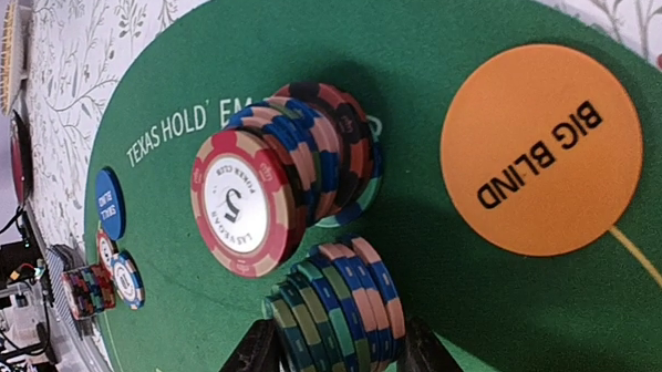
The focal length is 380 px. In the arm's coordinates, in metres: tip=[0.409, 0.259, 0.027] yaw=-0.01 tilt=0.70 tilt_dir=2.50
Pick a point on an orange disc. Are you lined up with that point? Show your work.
Orange disc: at (542, 150)
Where the gripper would land if it went straight down: (338, 335)
Error right in the picture ~ 0.047 m
Error up in the picture ~ 0.049 m
Picture right, in the arm's axes = (cos(yaw), sin(yaw)) = (cos(-0.01), sin(-0.01)) = (1.000, -0.010)
Picture up, in the arm's axes = (-sin(yaw), cos(yaw)) = (0.010, 1.000)
Move = error right * picture right + error up * picture up = 0.047 * (1.000, -0.010) + 0.049 * (0.010, 1.000) = (0.047, 0.049) m
New position = tip + move = (0.409, 0.259) + (0.047, 0.049) = (0.456, 0.308) m
Distance to move = sqrt(0.047**2 + 0.049**2) = 0.068 m
Lined up (within 0.02 m)? 0.068 >= 0.02, so no
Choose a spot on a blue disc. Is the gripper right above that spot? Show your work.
Blue disc: at (109, 196)
Where the gripper would land if it went straight down: (338, 335)
Error right in the picture ~ -0.193 m
Error up in the picture ~ 0.014 m
Picture right, in the arm's axes = (cos(yaw), sin(yaw)) = (cos(-0.01), sin(-0.01)) = (1.000, -0.010)
Picture up, in the arm's axes = (-sin(yaw), cos(yaw)) = (0.010, 1.000)
Move = error right * picture right + error up * picture up = -0.193 * (1.000, -0.010) + 0.014 * (0.010, 1.000) = (-0.193, 0.016) m
New position = tip + move = (0.409, 0.259) + (-0.193, 0.016) = (0.216, 0.275) m
Distance to move = sqrt((-0.193)**2 + 0.016**2) = 0.194 m
Lined up (within 0.02 m)? 0.194 >= 0.02, so no
